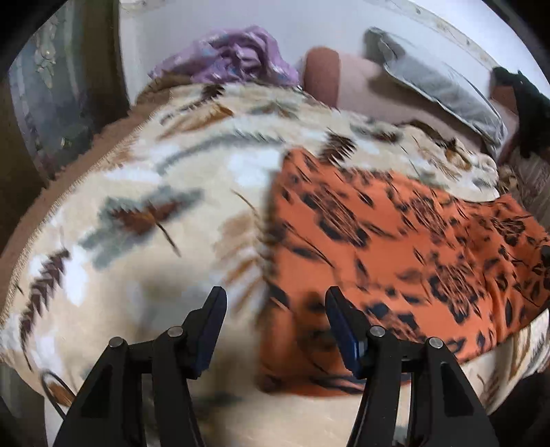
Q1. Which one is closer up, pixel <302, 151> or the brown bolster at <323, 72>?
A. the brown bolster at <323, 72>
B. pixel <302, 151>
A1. B

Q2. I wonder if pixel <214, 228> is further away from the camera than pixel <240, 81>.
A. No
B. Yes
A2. A

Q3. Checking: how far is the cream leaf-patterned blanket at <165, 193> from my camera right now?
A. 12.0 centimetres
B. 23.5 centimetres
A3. B

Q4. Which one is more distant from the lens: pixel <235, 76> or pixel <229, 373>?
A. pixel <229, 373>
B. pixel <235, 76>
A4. B

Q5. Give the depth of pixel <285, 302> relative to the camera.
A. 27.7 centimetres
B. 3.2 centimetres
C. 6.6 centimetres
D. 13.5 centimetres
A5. D

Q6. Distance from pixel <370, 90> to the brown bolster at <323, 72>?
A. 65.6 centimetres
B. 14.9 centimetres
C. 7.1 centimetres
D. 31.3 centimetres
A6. B

